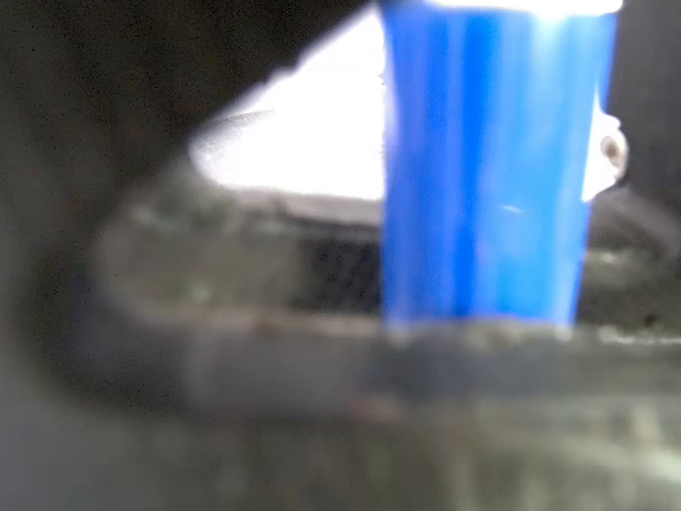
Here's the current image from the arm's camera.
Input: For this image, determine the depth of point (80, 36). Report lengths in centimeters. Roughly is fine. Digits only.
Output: 2
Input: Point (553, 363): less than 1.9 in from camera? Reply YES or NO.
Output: YES.
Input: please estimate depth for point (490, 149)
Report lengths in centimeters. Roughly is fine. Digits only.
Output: 4
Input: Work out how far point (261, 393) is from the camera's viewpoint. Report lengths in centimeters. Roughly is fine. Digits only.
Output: 3
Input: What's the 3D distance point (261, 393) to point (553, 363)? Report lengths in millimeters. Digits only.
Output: 18
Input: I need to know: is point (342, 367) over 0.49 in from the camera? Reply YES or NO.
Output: YES.
